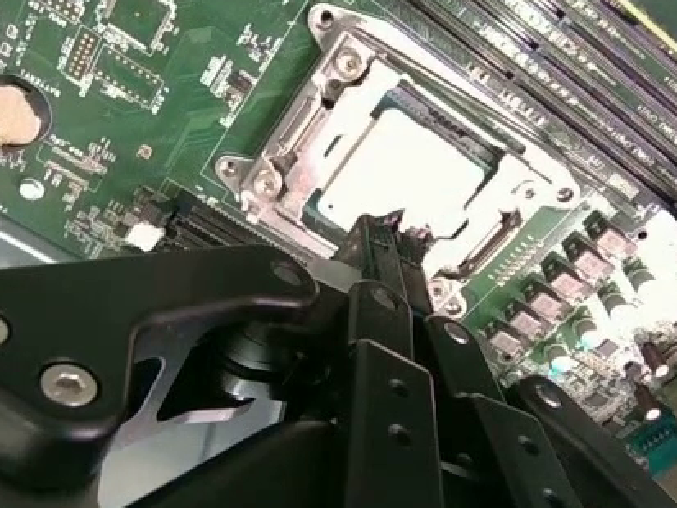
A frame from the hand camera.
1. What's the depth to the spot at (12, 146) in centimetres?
20.7
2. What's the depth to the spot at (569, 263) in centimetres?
22.0
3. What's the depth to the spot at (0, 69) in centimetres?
20.0
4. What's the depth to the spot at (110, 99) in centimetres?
20.4
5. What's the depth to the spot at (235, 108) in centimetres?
20.3
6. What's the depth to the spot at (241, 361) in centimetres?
11.1
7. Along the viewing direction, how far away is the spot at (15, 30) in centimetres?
19.4
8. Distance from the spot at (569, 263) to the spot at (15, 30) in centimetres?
18.9
